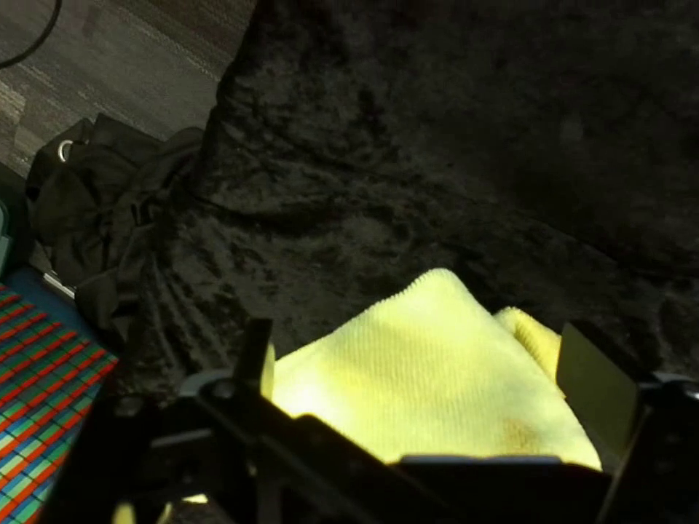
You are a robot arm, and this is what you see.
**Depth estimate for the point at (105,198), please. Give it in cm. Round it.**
Roughly 122 cm.

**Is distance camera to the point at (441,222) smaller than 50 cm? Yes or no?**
yes

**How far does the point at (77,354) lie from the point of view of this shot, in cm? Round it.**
Depth: 118 cm.

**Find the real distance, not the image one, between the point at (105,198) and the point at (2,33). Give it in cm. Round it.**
They're about 47 cm apart.

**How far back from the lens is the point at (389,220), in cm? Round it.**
About 23 cm from the camera.

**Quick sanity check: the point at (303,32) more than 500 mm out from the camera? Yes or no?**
no

